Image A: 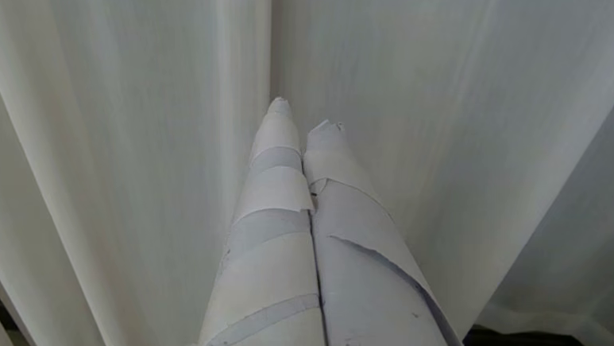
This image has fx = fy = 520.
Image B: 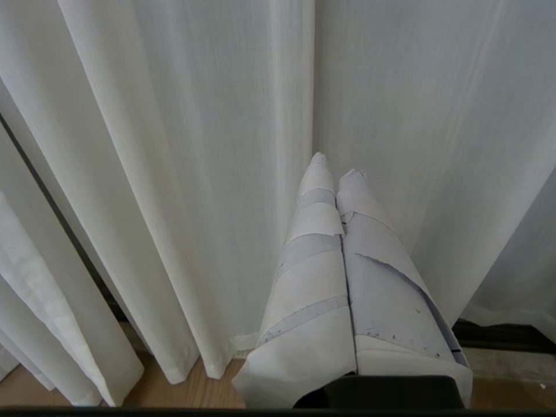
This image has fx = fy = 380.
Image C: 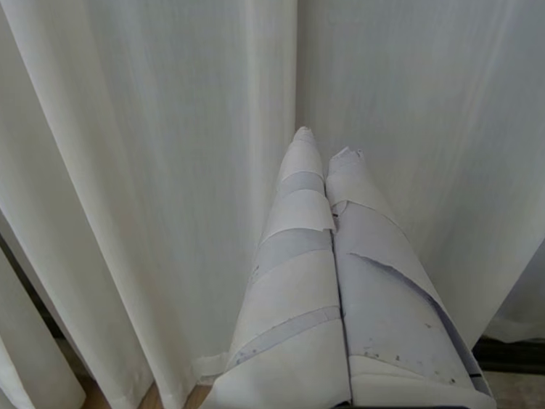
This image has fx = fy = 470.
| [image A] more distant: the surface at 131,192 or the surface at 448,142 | The surface at 131,192 |
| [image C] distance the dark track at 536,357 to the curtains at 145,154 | 89cm |
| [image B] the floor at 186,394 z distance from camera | 95cm |
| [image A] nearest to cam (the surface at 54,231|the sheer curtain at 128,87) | The sheer curtain at 128,87 |
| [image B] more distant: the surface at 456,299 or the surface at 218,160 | The surface at 456,299 |
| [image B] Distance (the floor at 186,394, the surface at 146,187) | 61cm |
